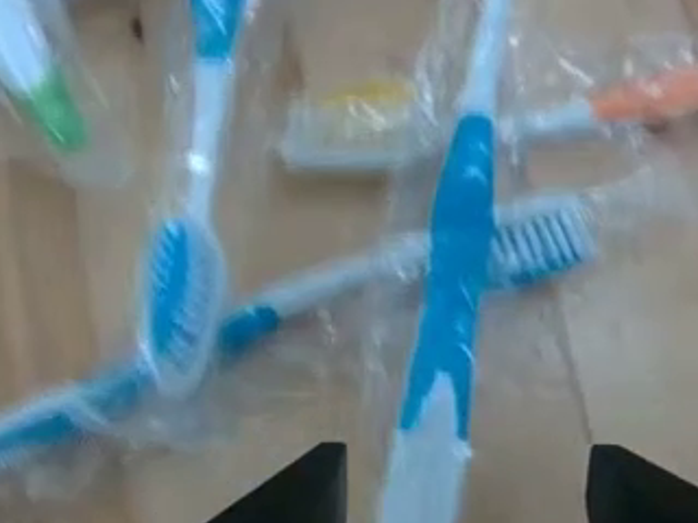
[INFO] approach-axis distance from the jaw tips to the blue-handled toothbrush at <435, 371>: 2 cm
